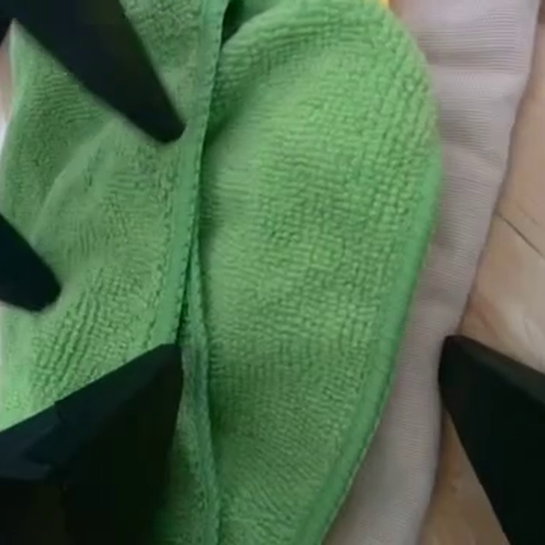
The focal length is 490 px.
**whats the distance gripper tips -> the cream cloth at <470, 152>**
6.2 centimeters

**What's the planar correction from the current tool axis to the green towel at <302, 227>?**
left: 0.4 centimeters / up: 2.8 centimeters

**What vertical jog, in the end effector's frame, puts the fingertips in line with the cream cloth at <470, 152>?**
up: 4.4 centimeters

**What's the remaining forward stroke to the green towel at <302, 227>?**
1.4 centimeters

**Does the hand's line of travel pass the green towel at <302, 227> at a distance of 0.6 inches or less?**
no

